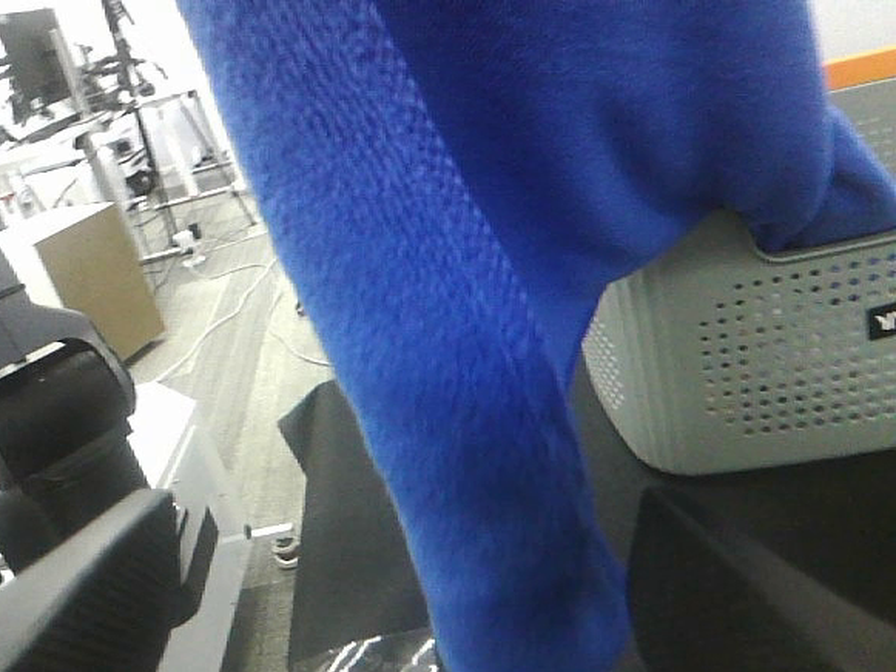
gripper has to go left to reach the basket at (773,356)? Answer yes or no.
No
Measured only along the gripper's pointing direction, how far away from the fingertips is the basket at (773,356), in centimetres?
Looks like 23.7 cm.
